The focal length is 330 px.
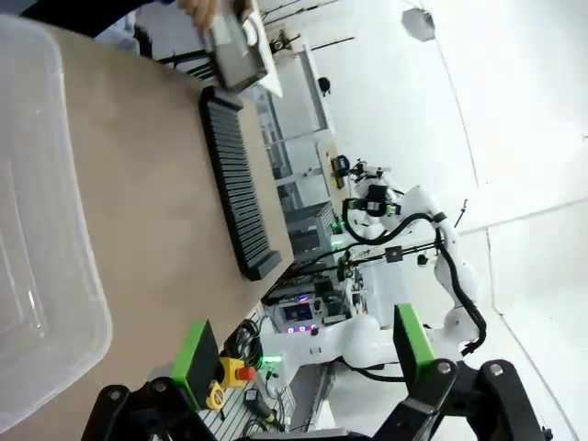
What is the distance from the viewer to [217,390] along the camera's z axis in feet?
2.388

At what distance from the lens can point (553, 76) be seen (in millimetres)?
3129

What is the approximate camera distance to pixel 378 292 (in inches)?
100.16

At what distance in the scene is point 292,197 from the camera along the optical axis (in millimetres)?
3523

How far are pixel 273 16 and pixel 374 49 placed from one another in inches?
55.67

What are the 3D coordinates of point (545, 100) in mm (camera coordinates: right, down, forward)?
(3292, -1638, 3257)

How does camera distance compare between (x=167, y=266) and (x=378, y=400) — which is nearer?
(x=167, y=266)

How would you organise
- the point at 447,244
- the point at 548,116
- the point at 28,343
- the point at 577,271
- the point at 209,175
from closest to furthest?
the point at 28,343 → the point at 209,175 → the point at 447,244 → the point at 548,116 → the point at 577,271

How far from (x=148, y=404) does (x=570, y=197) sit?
5.107 m

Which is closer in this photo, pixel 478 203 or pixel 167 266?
pixel 167 266

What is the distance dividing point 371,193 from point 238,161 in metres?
0.378

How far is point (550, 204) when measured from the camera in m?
3.557

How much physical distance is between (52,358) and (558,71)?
521.3cm

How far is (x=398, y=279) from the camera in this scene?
2483 mm

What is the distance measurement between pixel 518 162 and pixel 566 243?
1.436 meters

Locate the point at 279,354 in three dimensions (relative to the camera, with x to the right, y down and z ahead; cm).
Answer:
(-4.6, 40.5, 99.4)

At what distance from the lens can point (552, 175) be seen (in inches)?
136.21

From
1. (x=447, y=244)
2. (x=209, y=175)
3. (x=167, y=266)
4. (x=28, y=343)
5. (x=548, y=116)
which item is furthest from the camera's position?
(x=548, y=116)

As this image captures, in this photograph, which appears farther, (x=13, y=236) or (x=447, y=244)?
(x=447, y=244)

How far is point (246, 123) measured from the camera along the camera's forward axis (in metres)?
1.033

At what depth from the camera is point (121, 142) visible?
47.3cm

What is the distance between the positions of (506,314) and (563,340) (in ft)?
3.516

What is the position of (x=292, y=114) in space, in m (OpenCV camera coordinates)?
(-0.022, -1.409, 4.070)
